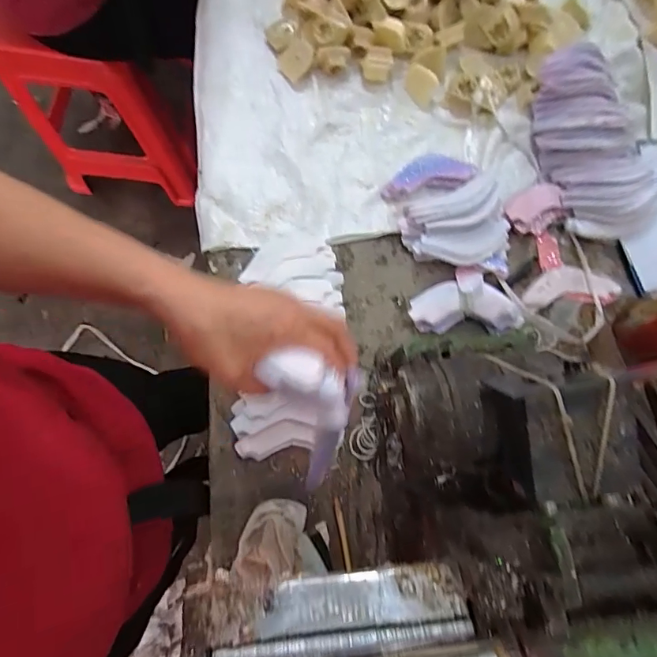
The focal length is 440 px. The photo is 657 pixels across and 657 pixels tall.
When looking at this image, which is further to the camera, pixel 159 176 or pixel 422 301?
pixel 159 176

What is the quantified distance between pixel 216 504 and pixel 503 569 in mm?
311

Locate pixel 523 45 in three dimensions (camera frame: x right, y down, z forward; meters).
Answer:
(0.282, -0.409, 0.638)

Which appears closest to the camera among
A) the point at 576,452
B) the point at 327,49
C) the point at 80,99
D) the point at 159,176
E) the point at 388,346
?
the point at 576,452

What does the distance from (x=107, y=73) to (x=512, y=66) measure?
756mm

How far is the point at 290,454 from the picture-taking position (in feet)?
1.67

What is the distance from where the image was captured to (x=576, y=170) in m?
0.57

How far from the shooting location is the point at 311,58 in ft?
2.00

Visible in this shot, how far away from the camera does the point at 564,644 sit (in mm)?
249

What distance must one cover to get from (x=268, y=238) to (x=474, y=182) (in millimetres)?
266

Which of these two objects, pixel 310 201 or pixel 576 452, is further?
pixel 310 201

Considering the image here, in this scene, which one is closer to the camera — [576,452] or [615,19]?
[576,452]

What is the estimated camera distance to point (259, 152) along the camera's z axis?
58.6 centimetres

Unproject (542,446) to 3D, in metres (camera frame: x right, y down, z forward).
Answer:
(0.153, 0.084, 0.315)

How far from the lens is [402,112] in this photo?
0.62m

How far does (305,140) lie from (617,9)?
51.1 cm

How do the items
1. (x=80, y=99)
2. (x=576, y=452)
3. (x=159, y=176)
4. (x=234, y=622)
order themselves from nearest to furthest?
(x=234, y=622)
(x=576, y=452)
(x=159, y=176)
(x=80, y=99)

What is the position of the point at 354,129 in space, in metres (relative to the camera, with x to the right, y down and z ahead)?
(0.035, -0.273, 0.608)

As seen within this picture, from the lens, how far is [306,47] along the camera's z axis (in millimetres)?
606

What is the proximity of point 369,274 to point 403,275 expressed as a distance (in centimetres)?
4.2

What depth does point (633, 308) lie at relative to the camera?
538mm

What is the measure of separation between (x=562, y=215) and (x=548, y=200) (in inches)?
1.09

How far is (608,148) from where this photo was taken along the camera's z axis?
1.850 feet
